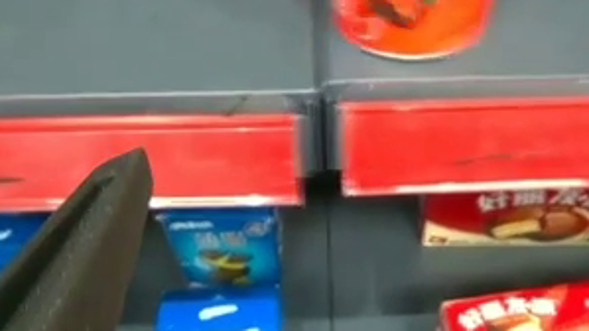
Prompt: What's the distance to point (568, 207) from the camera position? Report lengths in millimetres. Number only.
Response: 598

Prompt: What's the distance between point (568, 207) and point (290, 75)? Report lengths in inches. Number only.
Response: 17.0

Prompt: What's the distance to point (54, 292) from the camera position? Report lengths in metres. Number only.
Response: 0.090

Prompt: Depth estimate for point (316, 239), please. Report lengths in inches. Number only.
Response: 26.5

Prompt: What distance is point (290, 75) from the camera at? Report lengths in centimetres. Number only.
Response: 26.6

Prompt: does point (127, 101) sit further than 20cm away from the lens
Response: Yes.

